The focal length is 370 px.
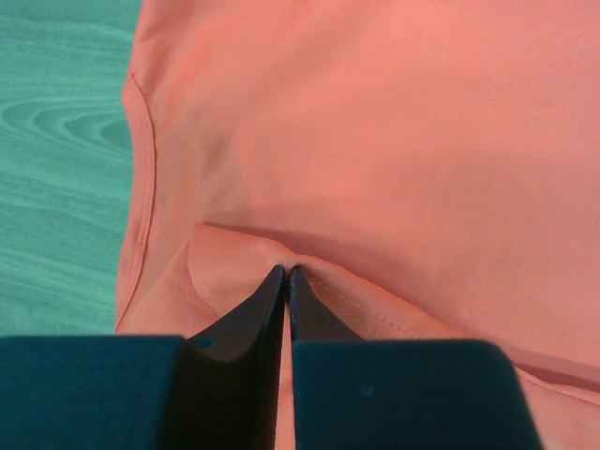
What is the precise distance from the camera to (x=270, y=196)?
20.4 cm

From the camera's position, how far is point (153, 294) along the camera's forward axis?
0.220 metres

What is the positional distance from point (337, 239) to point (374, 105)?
0.235 feet

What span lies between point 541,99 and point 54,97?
0.274m

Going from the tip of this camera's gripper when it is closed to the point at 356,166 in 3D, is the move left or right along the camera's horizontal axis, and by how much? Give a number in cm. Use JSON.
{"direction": "right", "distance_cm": 3.5}

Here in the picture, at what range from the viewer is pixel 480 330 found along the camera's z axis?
187 millimetres

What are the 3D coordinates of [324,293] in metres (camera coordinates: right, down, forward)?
(0.011, 0.032, 0.181)

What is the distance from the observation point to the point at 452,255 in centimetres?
18.6

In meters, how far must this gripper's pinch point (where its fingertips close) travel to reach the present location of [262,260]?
0.026

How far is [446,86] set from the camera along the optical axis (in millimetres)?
176

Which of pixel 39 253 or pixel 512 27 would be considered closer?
pixel 512 27

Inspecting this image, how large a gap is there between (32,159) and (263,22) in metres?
0.176

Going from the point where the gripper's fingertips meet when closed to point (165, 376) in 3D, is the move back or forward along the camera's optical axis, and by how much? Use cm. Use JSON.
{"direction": "back", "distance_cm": 11.7}

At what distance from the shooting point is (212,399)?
4.7cm

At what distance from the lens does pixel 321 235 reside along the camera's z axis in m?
0.200

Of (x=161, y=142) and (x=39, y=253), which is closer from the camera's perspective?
(x=161, y=142)

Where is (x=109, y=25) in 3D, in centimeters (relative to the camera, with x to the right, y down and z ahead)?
(-11.4, -12.0, 21.3)

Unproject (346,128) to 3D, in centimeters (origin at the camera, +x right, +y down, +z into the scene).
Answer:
(2.3, -5.2, 19.0)

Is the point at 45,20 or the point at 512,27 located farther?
the point at 45,20

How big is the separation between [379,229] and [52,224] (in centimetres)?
21.3

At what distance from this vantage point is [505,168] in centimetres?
17.5

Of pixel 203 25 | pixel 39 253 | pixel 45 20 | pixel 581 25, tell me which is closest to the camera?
pixel 581 25

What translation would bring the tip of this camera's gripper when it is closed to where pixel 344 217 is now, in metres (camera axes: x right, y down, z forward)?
(0.029, -0.025, 0.047)

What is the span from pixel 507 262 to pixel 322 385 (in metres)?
0.180

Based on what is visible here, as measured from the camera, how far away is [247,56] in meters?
0.197

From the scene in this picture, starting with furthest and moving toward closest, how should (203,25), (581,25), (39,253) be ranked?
(39,253), (203,25), (581,25)

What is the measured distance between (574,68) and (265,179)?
0.155 meters
